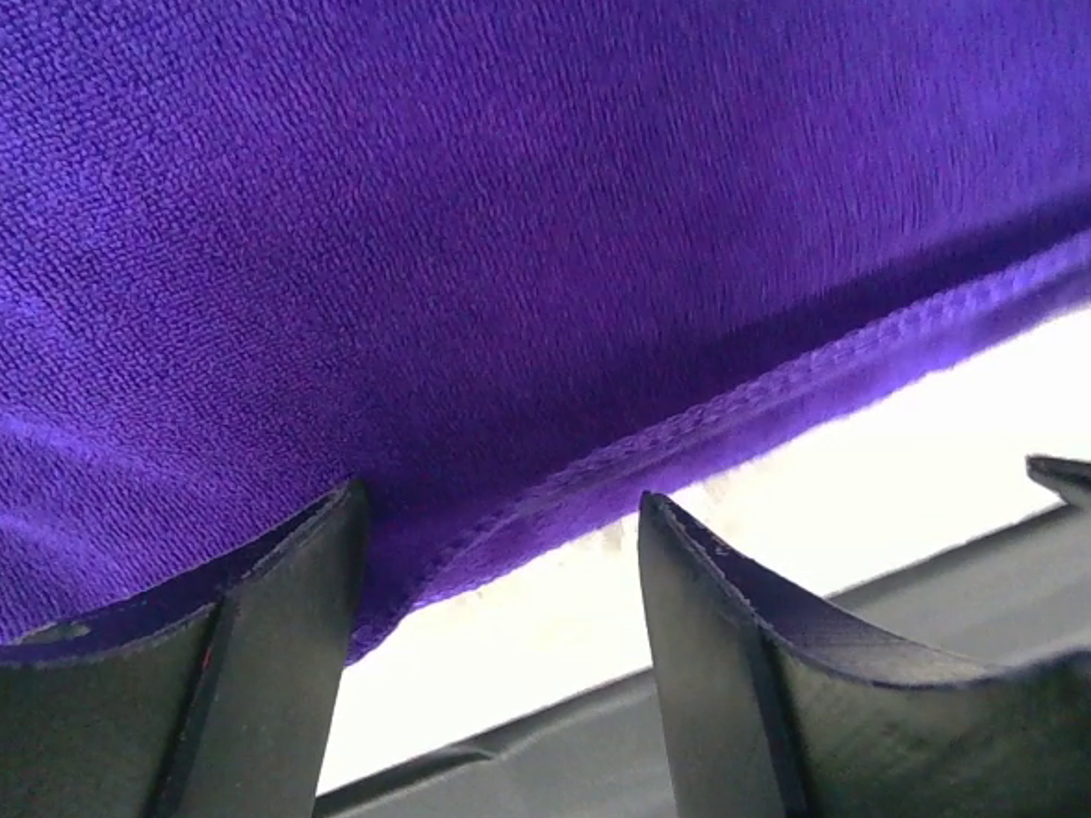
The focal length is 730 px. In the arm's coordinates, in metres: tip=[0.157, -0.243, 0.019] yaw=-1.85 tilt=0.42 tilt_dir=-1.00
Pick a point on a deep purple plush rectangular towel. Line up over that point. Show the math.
Deep purple plush rectangular towel: pixel (514, 247)
Going straight down, the gripper lands at: (501, 504)
Gap right in the image ~ 0.003 m
Gap up in the image ~ 0.054 m
Image right, in the arm's axes = (cos(yaw), sin(yaw)) = (cos(-1.85), sin(-1.85)) = (-0.276, -0.961)
Image up, in the arm's axes = (-sin(yaw), cos(yaw)) = (0.961, -0.276)
Move = gap right * image right + gap up * image up = 0.003 * (-0.276, -0.961) + 0.054 * (0.961, -0.276) = (0.051, -0.018) m
New position = tip + move = (0.157, -0.243) + (0.051, -0.018) = (0.208, -0.261) m
Length of the move = sqrt(0.051**2 + (-0.018)**2) = 0.054 m
Lined up before the move (within 0.02 m)? 0.054 >= 0.02, so no
